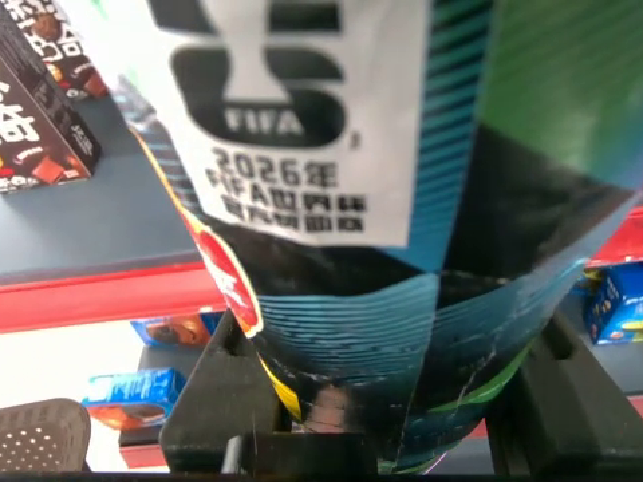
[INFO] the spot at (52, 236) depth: 36 cm.
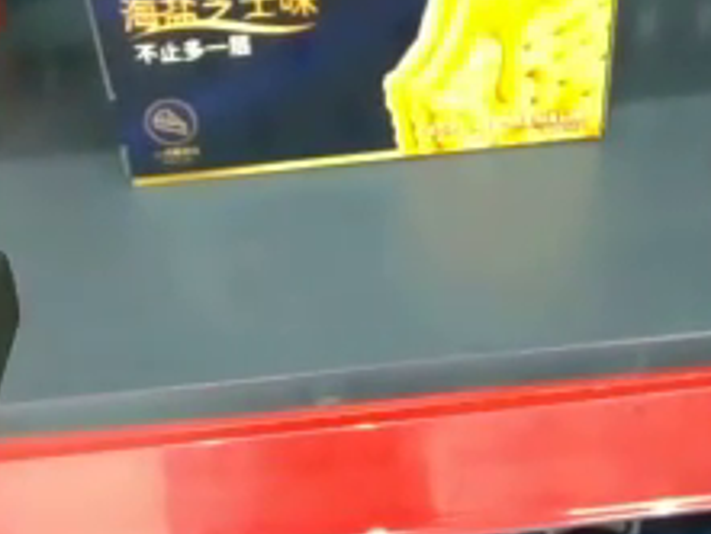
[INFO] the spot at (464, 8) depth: 33 cm.
